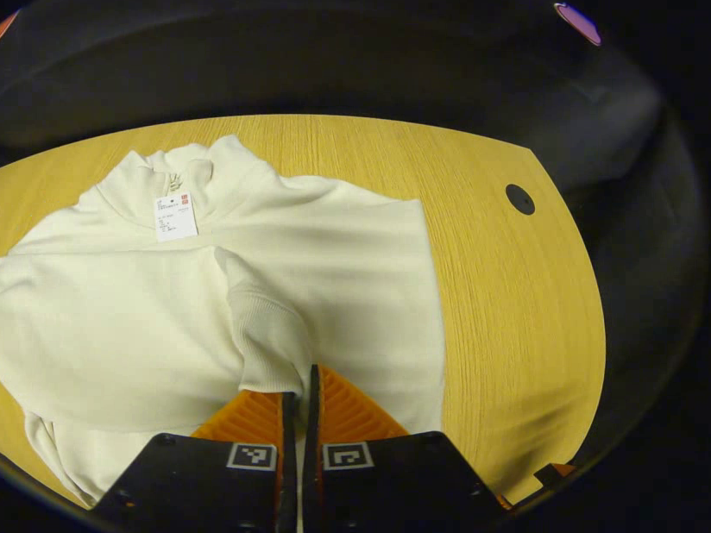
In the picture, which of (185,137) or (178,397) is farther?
(185,137)

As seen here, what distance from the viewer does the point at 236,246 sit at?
199mm

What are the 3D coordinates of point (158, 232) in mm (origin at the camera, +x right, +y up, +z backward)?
(-169, 33, -193)

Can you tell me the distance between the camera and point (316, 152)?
276 mm

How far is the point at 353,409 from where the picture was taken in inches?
4.23

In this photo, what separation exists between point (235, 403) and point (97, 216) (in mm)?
249

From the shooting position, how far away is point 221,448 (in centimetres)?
6.2

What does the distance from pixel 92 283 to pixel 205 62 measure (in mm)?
303

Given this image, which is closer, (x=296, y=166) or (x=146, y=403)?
(x=146, y=403)

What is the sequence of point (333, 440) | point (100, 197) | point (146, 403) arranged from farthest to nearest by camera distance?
point (100, 197)
point (146, 403)
point (333, 440)

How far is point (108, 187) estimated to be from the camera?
189 millimetres

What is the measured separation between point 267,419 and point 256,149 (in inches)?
11.10

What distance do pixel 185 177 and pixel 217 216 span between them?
65 millimetres

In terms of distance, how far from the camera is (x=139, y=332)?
0.154m

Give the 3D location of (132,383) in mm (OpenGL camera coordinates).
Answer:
(-156, -102, -135)

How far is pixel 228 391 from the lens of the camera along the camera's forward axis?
15.7 cm

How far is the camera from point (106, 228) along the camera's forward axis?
18.1 centimetres

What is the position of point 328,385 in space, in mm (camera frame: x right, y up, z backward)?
(-11, -68, -127)

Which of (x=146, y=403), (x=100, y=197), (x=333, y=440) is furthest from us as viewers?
(x=100, y=197)

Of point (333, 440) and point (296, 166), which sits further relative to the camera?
point (296, 166)

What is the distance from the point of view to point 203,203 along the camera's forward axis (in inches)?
8.24

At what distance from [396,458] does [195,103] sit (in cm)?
43.1

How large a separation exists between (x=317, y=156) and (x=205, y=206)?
135mm
